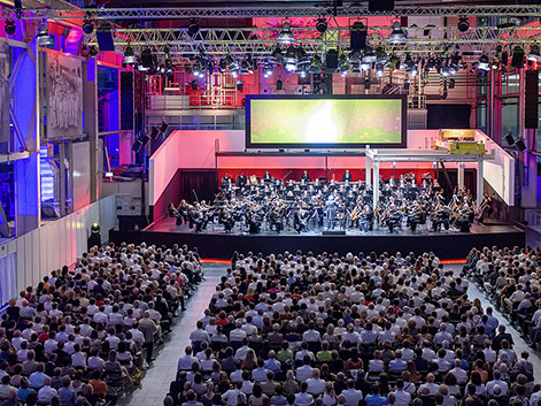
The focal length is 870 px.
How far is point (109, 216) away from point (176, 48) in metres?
6.43

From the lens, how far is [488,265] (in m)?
19.3

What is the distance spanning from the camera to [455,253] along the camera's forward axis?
24.1m

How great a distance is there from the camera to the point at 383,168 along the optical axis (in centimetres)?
3324

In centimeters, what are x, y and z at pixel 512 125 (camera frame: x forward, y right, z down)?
(3821, 1075, -341)

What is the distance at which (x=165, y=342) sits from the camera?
1590 cm

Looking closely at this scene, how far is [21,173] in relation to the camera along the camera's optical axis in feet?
72.7

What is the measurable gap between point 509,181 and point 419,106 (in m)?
8.32

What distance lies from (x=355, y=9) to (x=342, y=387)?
11.1m

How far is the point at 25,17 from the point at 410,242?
455 inches

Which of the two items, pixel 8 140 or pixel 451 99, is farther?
pixel 451 99

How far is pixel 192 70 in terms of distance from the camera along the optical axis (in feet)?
102

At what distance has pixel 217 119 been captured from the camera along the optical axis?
118 ft

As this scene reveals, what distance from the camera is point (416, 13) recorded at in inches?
717

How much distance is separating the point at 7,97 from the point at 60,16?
2.36 m

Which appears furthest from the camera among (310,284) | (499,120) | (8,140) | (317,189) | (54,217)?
(499,120)

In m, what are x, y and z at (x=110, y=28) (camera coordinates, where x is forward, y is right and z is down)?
(21.64, -3.97, -4.35)

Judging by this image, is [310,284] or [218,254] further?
[218,254]

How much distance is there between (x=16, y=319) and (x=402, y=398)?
6.81m

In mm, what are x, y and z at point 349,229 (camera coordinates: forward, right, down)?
(25559, 2340, 779)

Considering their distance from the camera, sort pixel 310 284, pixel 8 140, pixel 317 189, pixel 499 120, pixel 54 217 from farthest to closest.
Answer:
1. pixel 499 120
2. pixel 317 189
3. pixel 54 217
4. pixel 8 140
5. pixel 310 284

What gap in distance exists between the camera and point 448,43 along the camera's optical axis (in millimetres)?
24564

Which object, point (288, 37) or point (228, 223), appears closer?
point (288, 37)
